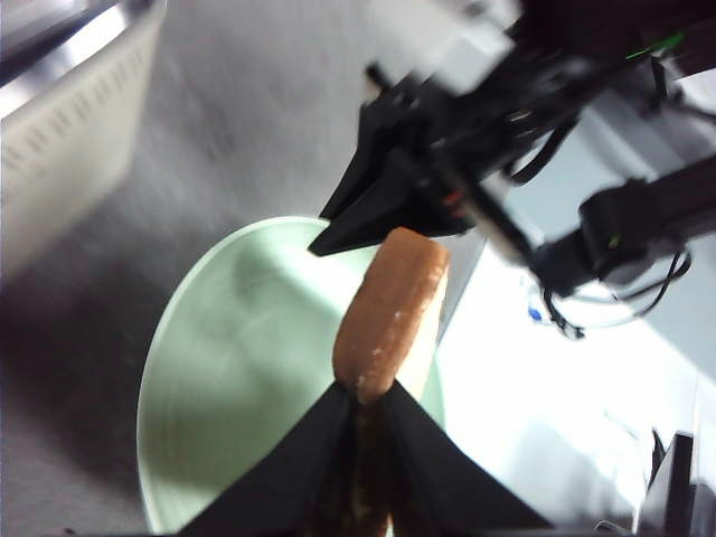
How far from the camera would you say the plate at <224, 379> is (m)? About 0.256 meters.
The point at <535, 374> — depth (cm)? Depth: 51.3 centimeters.
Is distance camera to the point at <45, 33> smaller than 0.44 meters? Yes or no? Yes.
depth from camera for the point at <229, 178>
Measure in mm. It's roughly 428 millimeters from the lens.
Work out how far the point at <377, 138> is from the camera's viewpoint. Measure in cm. 27.6 centimeters or so.
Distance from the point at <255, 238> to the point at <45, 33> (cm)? Just about 12.3 centimeters.
